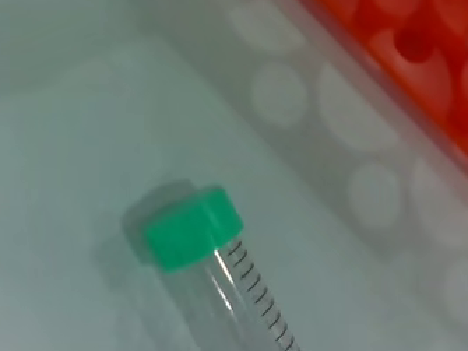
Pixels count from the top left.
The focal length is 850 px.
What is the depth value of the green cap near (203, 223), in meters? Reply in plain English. Seen from the camera, the green cap near (203, 223) lies at a depth of 0.18m.
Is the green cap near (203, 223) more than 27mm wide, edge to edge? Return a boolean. false
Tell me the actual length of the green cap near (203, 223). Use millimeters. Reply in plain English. In real life, the green cap near (203, 223) is about 21mm long.
